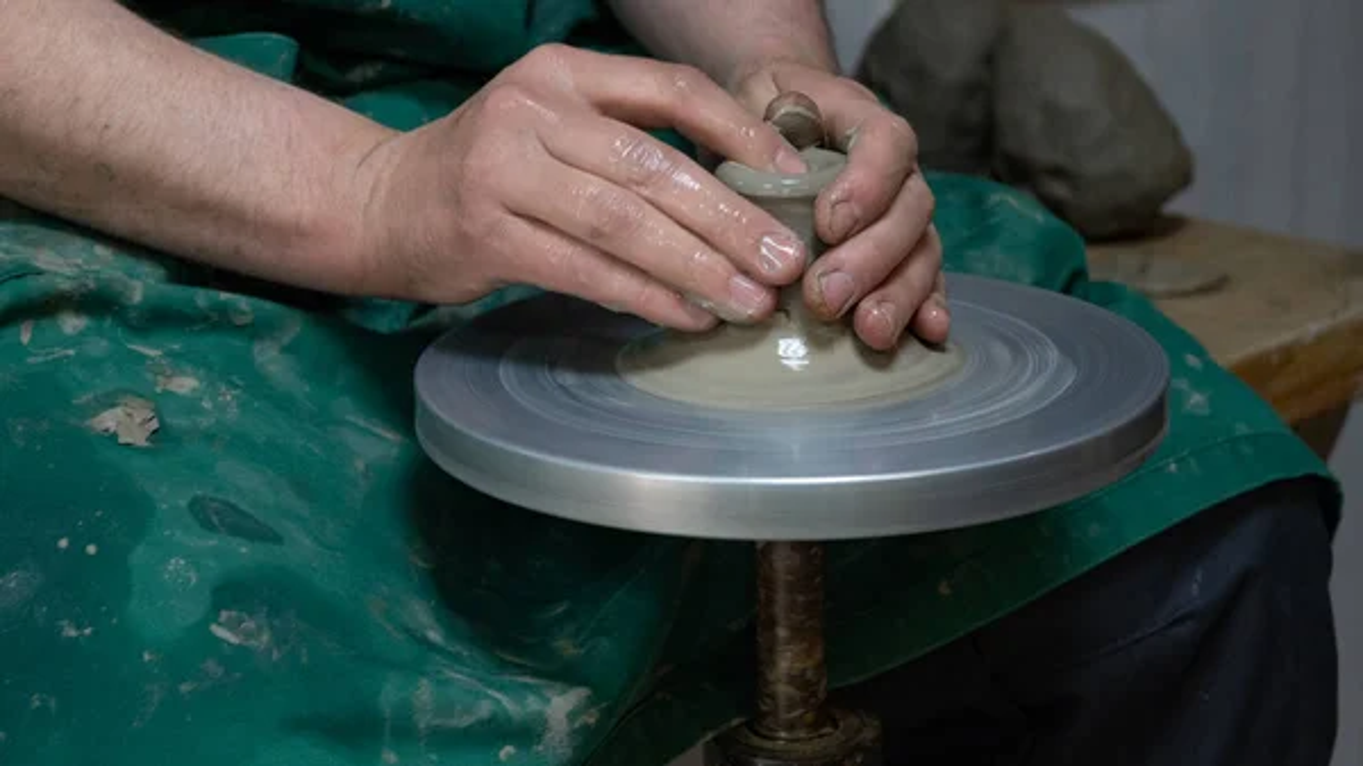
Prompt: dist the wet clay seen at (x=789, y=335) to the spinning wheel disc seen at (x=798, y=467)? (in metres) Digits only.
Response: 0.12

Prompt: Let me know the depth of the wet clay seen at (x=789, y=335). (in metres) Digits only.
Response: 1.18

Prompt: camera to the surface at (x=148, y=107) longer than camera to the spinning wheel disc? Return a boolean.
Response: true

